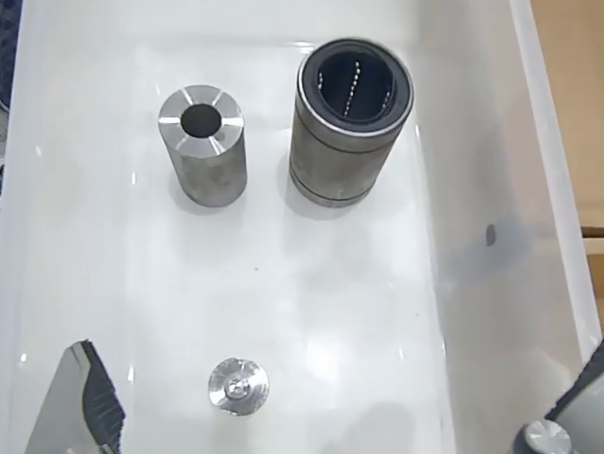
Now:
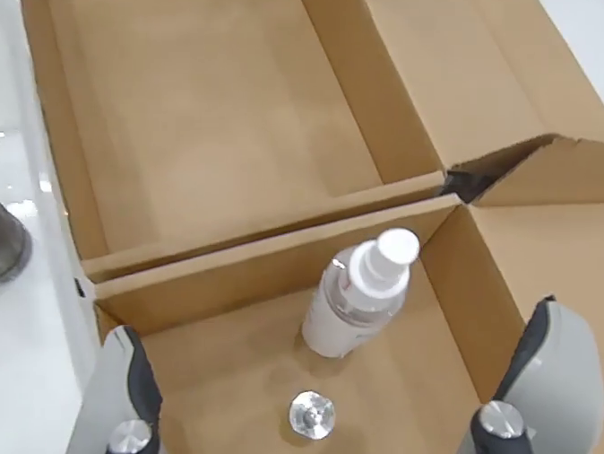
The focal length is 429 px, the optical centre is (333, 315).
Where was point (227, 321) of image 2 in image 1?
hidden
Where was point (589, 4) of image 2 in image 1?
out of view
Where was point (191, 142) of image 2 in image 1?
hidden
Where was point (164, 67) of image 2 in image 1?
hidden
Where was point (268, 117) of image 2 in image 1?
out of view
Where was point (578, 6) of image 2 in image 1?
out of view
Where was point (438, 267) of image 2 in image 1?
out of view
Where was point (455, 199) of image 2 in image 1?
out of view
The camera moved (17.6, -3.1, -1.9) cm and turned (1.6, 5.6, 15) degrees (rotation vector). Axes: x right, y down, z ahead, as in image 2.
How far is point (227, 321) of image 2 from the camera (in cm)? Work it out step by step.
Same point in image 1: hidden, so can't triangulate
Estimated depth ≈ 28.0 cm
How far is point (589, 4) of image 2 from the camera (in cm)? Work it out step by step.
Same point in image 1: out of view, so can't triangulate
Estimated depth ≈ 144.0 cm
